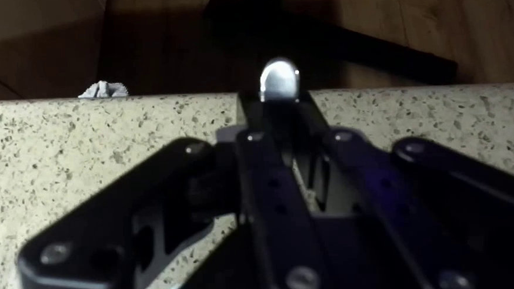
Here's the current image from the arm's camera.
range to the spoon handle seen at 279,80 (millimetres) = 159
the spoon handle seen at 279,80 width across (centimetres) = 1.4
